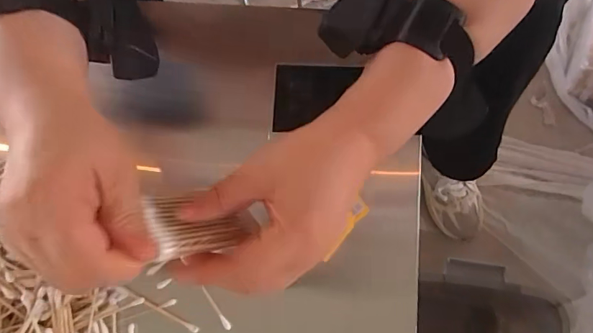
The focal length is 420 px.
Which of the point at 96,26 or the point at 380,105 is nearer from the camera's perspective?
the point at 380,105

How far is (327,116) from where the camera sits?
0.270 m

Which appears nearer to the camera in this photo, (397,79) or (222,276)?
(222,276)

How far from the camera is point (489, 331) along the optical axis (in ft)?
2.390

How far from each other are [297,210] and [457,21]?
0.155m

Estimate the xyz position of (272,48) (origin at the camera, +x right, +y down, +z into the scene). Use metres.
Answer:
(-0.021, -0.108, 0.405)

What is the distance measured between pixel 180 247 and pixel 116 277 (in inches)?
1.63

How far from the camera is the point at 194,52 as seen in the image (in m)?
0.405

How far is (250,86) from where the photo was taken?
0.409 meters

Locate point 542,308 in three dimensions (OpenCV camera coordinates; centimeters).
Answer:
(36.2, 20.9, 58.2)

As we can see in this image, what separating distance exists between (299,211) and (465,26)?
0.159 meters

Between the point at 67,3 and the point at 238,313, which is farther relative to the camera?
the point at 238,313

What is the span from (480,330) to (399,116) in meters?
0.643

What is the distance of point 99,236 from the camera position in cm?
22.1

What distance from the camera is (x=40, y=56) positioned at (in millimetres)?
275

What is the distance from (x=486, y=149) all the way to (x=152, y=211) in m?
0.454

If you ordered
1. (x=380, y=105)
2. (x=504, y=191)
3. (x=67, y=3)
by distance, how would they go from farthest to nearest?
(x=504, y=191) > (x=67, y=3) > (x=380, y=105)

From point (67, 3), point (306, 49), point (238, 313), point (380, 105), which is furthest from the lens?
point (306, 49)

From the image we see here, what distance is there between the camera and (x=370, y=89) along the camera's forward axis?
0.875 feet

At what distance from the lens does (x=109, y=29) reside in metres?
0.306

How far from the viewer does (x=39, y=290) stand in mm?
316

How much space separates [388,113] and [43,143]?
0.641ft

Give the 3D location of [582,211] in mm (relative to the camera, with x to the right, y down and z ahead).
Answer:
(497, 78, 693)
